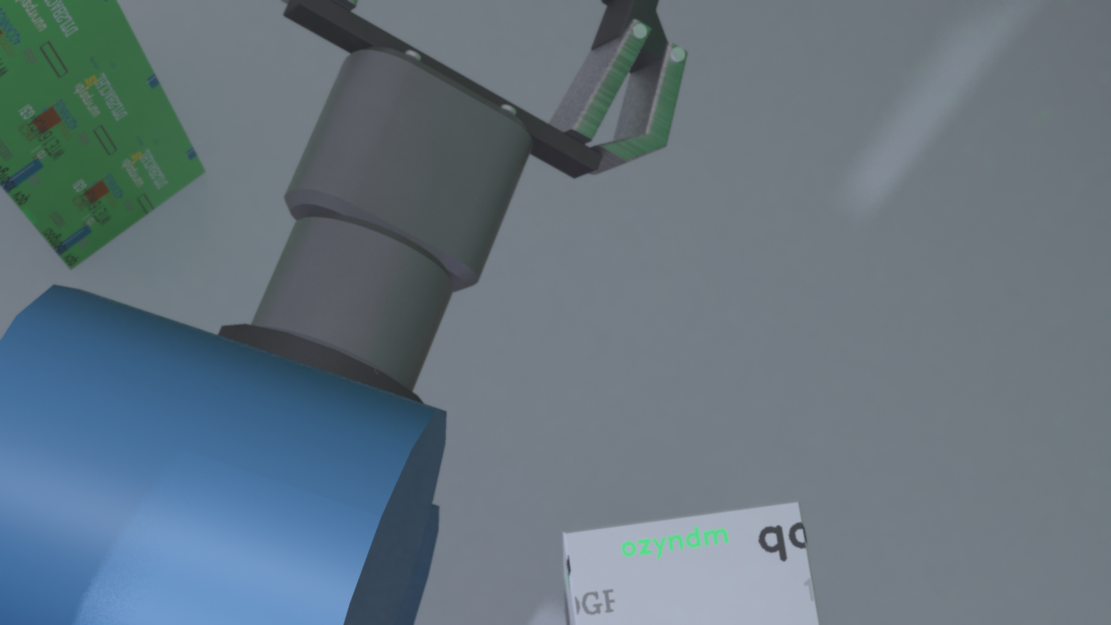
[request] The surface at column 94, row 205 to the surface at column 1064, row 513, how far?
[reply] 40 cm
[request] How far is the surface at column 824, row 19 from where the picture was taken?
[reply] 87 cm
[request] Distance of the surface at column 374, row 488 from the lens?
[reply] 44 cm
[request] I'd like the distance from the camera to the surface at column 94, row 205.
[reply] 80 cm
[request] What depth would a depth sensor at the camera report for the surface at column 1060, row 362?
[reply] 82 cm
